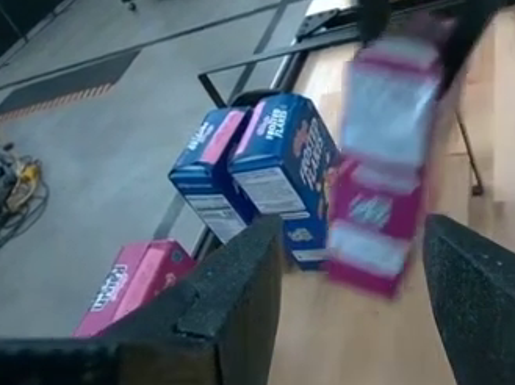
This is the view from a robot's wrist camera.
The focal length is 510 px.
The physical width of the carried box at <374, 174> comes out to 34 millimetres.
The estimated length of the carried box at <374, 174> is 105 millimetres.
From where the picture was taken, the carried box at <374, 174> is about 204 millimetres away.
